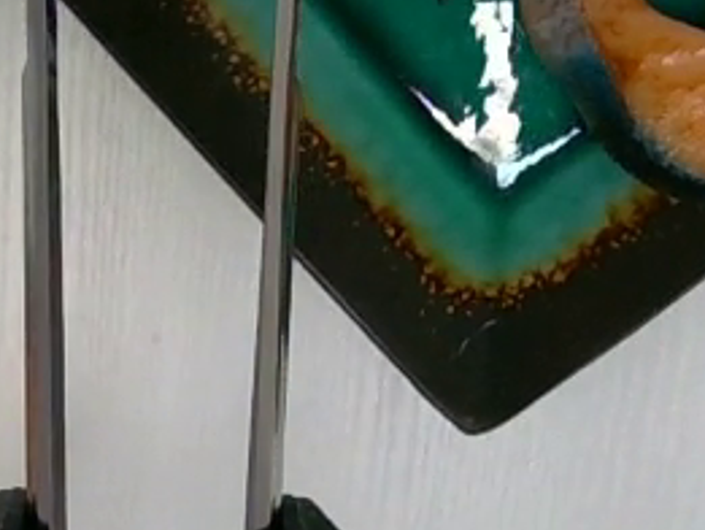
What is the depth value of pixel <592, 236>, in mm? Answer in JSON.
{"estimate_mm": 278}
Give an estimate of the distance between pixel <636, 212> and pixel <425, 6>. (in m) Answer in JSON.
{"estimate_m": 0.072}
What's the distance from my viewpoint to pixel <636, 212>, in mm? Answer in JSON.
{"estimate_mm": 276}
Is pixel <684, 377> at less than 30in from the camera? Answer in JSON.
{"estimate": true}
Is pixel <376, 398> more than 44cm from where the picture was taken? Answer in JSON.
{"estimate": false}
